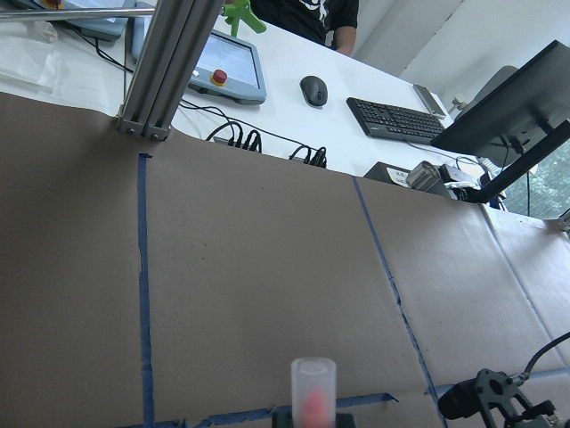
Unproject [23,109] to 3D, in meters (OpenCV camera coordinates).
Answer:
(-0.321, -0.131, 0.506)

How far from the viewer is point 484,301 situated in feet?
2.559

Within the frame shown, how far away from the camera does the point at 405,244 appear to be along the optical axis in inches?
29.73

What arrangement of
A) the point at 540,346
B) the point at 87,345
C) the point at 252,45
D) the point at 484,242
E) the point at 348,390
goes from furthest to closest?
the point at 252,45, the point at 484,242, the point at 540,346, the point at 348,390, the point at 87,345

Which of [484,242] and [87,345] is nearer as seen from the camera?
[87,345]

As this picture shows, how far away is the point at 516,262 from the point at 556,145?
322mm

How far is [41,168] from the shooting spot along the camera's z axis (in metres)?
0.473

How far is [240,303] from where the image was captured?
50.4 cm

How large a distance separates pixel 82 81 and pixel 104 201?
343 millimetres

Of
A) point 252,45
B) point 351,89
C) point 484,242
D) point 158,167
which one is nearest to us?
point 158,167

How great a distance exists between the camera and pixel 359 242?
69.1 centimetres

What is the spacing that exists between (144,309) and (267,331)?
0.483 ft

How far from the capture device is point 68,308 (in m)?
0.402

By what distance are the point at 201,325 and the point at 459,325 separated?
455 millimetres

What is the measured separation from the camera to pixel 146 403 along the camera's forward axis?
387 mm

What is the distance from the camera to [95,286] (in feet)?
1.403

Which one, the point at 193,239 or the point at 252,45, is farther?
the point at 252,45

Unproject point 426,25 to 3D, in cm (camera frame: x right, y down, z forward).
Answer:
(70.7, -95.9, 207.9)

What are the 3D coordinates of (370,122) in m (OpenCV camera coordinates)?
(0.236, -0.261, 1.154)

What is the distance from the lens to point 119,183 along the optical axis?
515 millimetres

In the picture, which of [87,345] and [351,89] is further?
[351,89]

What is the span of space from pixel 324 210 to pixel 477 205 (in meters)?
0.510

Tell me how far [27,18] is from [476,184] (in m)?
1.181
